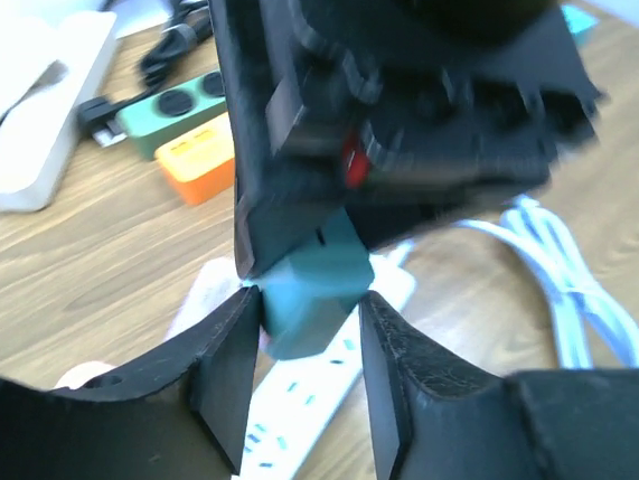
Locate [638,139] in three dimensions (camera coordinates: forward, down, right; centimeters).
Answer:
(42.2, -9.9, 31.4)

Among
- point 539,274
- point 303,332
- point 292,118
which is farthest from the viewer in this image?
point 539,274

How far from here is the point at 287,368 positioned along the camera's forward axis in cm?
8.1

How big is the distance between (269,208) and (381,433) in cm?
6.0

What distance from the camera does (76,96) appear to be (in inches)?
15.84

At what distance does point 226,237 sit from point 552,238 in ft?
0.82

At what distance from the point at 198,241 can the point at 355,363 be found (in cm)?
28.8

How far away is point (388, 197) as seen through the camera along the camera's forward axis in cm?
9.5

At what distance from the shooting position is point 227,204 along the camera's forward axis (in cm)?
37.2

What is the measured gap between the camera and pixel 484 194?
0.11 metres

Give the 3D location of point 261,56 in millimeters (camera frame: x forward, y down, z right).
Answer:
(86, -36, -11)

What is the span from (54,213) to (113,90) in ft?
0.52

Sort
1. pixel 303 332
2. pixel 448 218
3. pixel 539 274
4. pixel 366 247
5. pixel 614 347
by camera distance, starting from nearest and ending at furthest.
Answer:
pixel 303 332 < pixel 448 218 < pixel 366 247 < pixel 614 347 < pixel 539 274

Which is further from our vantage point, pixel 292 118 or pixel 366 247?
pixel 366 247

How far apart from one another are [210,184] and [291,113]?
306mm

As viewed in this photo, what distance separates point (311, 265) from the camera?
0.13 m

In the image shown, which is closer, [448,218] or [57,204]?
[448,218]

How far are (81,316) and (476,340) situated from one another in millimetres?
282

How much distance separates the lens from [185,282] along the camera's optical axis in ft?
1.08

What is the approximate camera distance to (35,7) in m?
0.46

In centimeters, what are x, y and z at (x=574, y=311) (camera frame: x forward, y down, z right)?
(29.1, 4.9, 17.3)

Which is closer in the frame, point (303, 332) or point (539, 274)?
point (303, 332)

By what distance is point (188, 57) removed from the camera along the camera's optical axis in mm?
481
